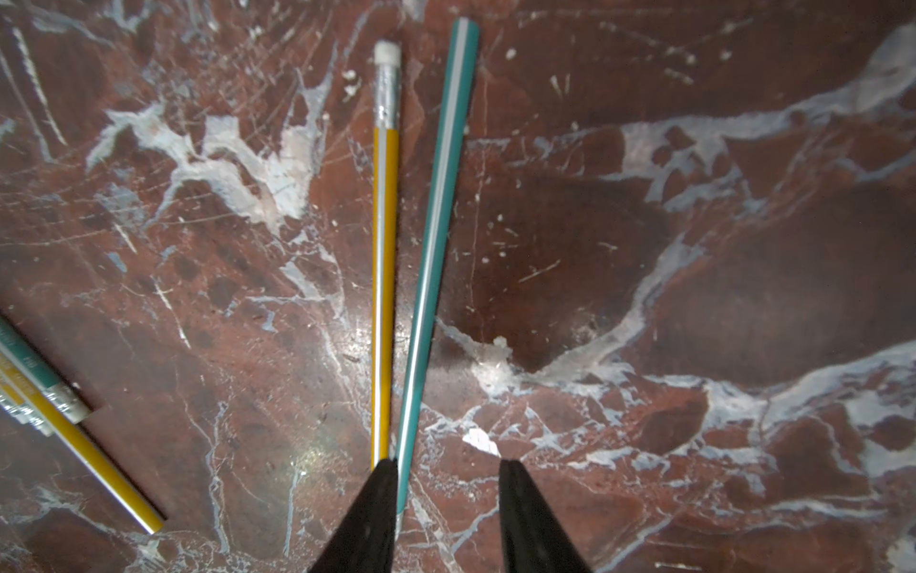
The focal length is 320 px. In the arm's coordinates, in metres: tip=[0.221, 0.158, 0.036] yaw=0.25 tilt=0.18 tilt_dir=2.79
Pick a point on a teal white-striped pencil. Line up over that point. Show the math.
Teal white-striped pencil: pixel (435, 238)
Spot straight below the gripper: (462, 397)
Offset right in the image ≈ -0.010 m
Offset up in the image ≈ 0.058 m
Image right, in the arm's axes = (cos(yaw), sin(yaw)) = (cos(0.25), sin(0.25)) = (0.969, 0.247)
Image up, in the arm's axes = (-sin(yaw), cos(yaw)) = (-0.247, 0.969)
Move = offset right × image right + offset up × image up = -0.010 × (0.969, 0.247) + 0.058 × (-0.247, 0.969) = (-0.024, 0.054) m
New position = tip + move = (0.221, 0.158) + (-0.024, 0.054) = (0.197, 0.212) m
Distance to move = √((-0.024)² + 0.054²) = 0.059 m
Lined up before the move (within 0.02 m)? 0.059 ≥ 0.02, so no
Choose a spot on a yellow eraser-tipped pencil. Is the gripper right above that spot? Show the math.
Yellow eraser-tipped pencil: pixel (385, 248)
Spot straight below the gripper: (462, 397)
Offset right in the image ≈ -0.026 m
Offset up in the image ≈ 0.055 m
Image right, in the arm's axes = (cos(yaw), sin(yaw)) = (cos(0.25), sin(0.25)) = (0.969, 0.247)
Image up, in the arm's axes = (-sin(yaw), cos(yaw)) = (-0.247, 0.969)
Move = offset right × image right + offset up × image up = -0.026 × (0.969, 0.247) + 0.055 × (-0.247, 0.969) = (-0.039, 0.047) m
New position = tip + move = (0.221, 0.158) + (-0.039, 0.047) = (0.182, 0.205) m
Distance to move = √((-0.039)² + 0.047²) = 0.061 m
Lined up (within 0.02 m)? 0.061 ≥ 0.02, so no
